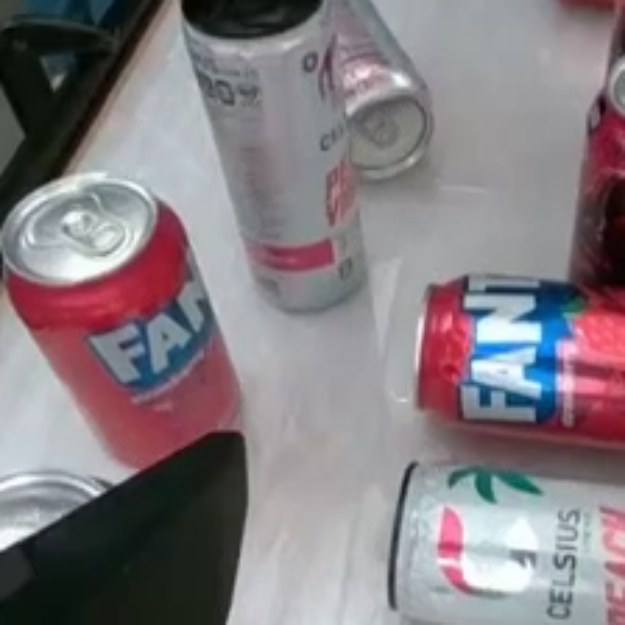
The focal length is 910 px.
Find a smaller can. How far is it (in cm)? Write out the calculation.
Position in the image: (553, 361)
Endpoints: (569, 438), (587, 291)
Size in the image = √((587 − 569)² + (438 − 291)²) = 148 px
Actual size ≈ 5.7 cm
Depth = focal length × actual size ÷ size in the image = 910 × 5.7 ÷ 148 = 35.0 cm
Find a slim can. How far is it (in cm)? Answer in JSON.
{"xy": [609, 567], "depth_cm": 29.5}
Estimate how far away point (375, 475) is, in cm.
38.3
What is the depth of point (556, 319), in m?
0.345
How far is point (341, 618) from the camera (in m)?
0.346
